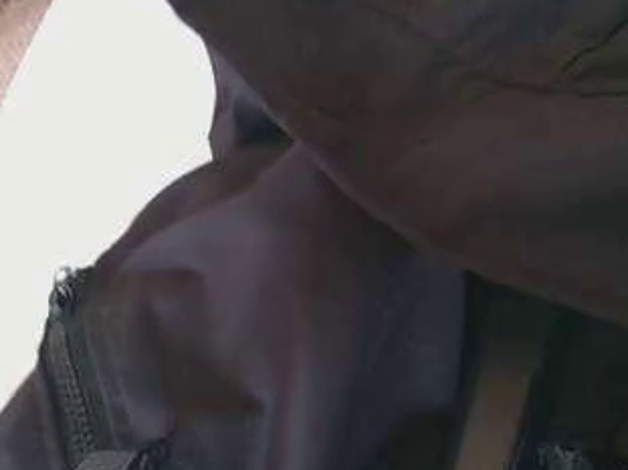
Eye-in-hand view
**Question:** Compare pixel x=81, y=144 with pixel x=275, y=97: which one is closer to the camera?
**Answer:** Comparing pixel x=81, y=144 with pixel x=275, y=97, the nearer to the camera is pixel x=275, y=97.

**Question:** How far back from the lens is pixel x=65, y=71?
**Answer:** Pixel x=65, y=71 lies at roughly 0.490 m from the camera.

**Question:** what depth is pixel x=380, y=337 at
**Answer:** The depth of pixel x=380, y=337 is 0.217 m.

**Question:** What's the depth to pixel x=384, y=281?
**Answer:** Looking through the camera, pixel x=384, y=281 is about 0.222 m away.

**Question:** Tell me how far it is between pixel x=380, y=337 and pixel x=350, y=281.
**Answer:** Going straight from pixel x=380, y=337 to pixel x=350, y=281 covers 0.018 m.

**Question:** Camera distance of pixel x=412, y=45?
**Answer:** The picture puts pixel x=412, y=45 at a depth of 0.235 m.

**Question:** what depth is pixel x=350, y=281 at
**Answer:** Along the camera's viewing axis, pixel x=350, y=281 is 0.221 m out.

